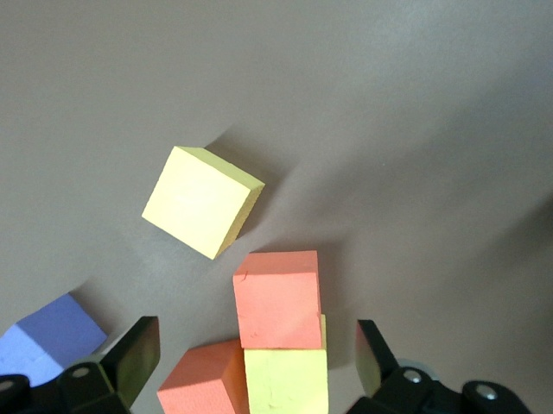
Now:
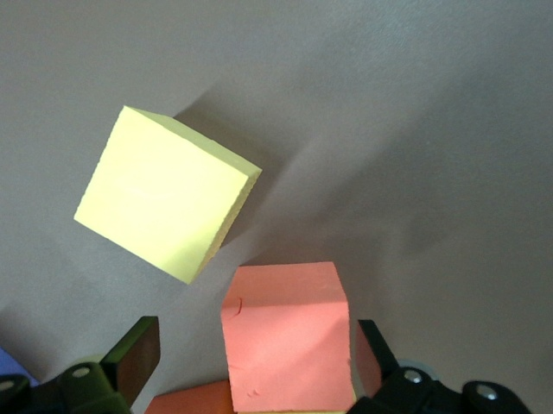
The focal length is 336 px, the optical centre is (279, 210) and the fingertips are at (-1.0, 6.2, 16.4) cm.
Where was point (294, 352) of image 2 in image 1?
[281, 307]
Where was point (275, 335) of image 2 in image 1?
[269, 294]
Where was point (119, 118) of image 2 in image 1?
[171, 154]
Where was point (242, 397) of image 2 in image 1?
[247, 337]
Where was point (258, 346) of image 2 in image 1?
[258, 302]
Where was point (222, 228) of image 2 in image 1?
[235, 224]
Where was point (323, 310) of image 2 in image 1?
[301, 278]
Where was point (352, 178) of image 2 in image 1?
[329, 189]
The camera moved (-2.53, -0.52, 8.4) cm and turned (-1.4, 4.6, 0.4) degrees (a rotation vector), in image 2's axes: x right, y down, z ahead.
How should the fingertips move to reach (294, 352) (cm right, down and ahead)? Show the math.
Match in image 1: (281, 307)
Lens distortion: small
With the camera's turn undone = (281, 307) rotated by (1.4, -4.6, -0.4) degrees = (255, 298)
Parallax in y = 298 - 352 = -54 px
Pixels from centre = 298 - 210 = 88 px
Depth = (focal length · move down - pixels from centre · move ahead) / parallax = (336 · (-0.52) - 88 · 8.4) / (-54) = (-174.72 - 739.2) / (-54) = -913.92 / (-54) = 16.9 cm
Right of the camera = (x - centre x) · depth / focal length = (294 - 279) · 16.9 / 336 = 0.8 cm
Down from the camera = (y - centre y) · depth / focal length = (352 - 210) · 16.9 / 336 = 7.1 cm
From the fingertips = (right, down, depth) - fingertips = (0.8, 7.1, 16.9) - (-1.0, 6.2, 16.4) = (1.8, 0.9, 0.5) cm
Between the fingers? maybe
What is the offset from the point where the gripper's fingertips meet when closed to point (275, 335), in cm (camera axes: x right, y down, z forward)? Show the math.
Match in image 1: (269, 294)
Lens distortion: small
With the camera's turn undone = (269, 294) rotated by (1.4, -4.6, -0.4) degrees = (243, 286)
Parallax in y = 286 - 335 = -49 px
Pixels from centre = 286 - 210 = 76 px
Depth = (focal length · move down - pixels from centre · move ahead) / parallax = (336 · (-0.52) - 76 · 8.4) / (-49) = (-174.72 - 638.4) / (-49) = -813.12 / (-49) = 16.6 cm
Right of the camera = (x - centre x) · depth / focal length = (275 - 279) · 16.6 / 336 = -0.2 cm
Down from the camera = (y - centre y) · depth / focal length = (335 - 210) · 16.6 / 336 = 6.2 cm
From the fingertips = (right, down, depth) - fingertips = (-0.2, 6.2, 16.6) - (-1.0, 6.2, 16.4) = (0.8, 0.0, 0.2) cm
Between the fingers? yes
